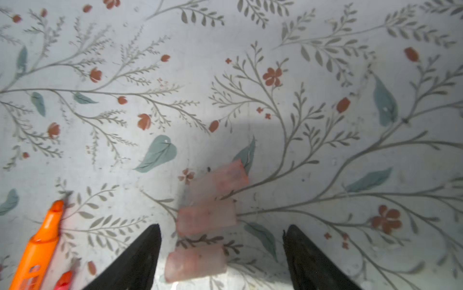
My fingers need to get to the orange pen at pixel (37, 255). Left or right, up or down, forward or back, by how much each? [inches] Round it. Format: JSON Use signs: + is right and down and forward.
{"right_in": -5, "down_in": 1, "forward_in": 0}
